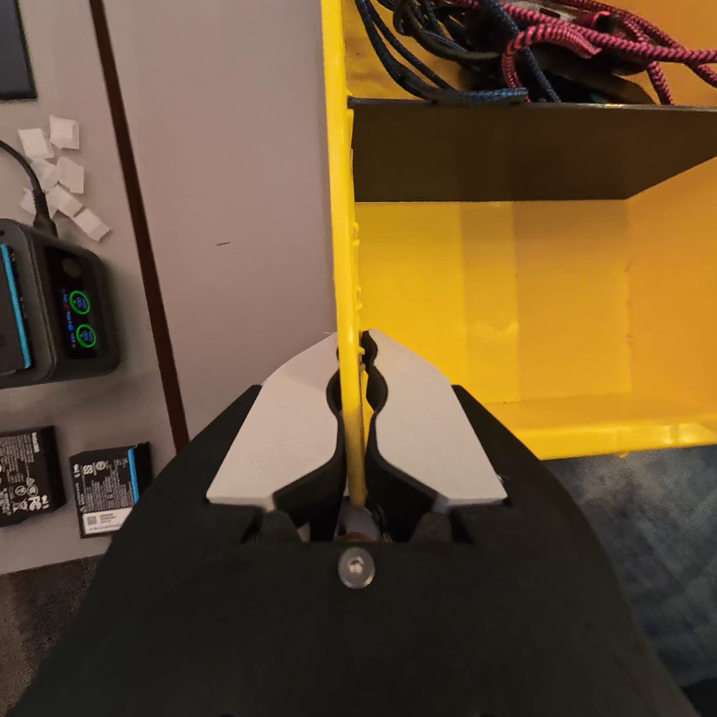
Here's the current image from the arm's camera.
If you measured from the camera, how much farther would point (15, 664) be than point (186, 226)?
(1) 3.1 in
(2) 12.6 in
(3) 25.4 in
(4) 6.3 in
(3) 25.4 in

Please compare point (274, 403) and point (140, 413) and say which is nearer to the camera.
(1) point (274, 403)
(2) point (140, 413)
(1) point (274, 403)

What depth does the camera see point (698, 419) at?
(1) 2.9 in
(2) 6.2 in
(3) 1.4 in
(2) 6.2 in

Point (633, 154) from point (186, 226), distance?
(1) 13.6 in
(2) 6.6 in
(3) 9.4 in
(3) 9.4 in

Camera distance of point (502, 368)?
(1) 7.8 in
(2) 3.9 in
(1) 7.8 in

